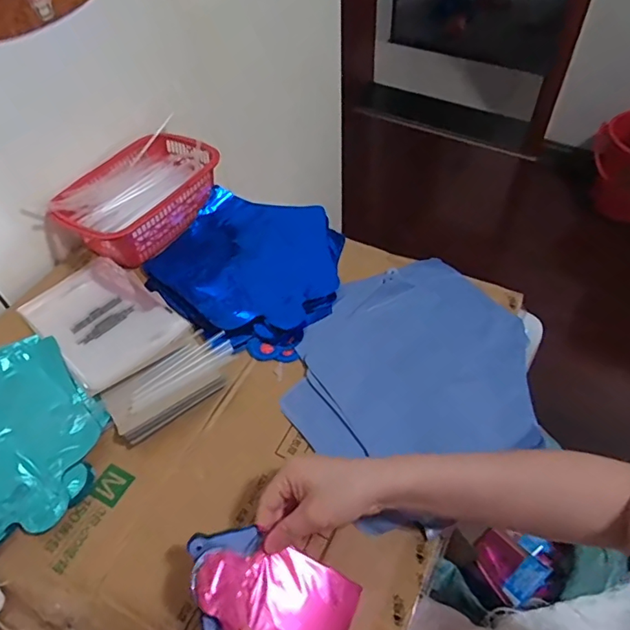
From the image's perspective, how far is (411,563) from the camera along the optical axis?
439mm

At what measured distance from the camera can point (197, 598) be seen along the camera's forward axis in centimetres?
36.9

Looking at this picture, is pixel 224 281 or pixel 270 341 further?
pixel 224 281

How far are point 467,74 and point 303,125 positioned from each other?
5.419 feet

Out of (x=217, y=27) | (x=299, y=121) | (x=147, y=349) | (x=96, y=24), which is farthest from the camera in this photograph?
(x=299, y=121)

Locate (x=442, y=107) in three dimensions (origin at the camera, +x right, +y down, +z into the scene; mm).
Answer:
(612, -996, 2428)

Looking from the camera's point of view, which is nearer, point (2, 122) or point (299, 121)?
point (2, 122)

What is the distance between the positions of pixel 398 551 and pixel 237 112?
4.118ft

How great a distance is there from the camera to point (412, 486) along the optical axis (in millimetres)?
396

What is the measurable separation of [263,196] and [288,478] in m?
1.239

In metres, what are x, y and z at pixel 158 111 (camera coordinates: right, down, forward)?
(-0.242, -0.314, 0.782)

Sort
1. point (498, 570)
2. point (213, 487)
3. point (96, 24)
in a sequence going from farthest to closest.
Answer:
point (498, 570)
point (96, 24)
point (213, 487)

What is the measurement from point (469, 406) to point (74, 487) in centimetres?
39.7

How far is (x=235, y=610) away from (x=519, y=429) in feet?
1.028

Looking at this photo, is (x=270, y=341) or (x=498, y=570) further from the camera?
(x=498, y=570)

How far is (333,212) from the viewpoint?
4.996 ft

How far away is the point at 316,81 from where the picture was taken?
126.9 centimetres

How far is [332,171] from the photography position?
143.7 centimetres

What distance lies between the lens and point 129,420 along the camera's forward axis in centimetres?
51.6

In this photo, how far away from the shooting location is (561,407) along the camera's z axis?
6.056ft

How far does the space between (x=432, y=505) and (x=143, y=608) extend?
0.253 meters

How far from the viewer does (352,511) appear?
1.299ft

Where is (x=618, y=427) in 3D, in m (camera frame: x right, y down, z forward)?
(1.064, 0.393, 1.776)
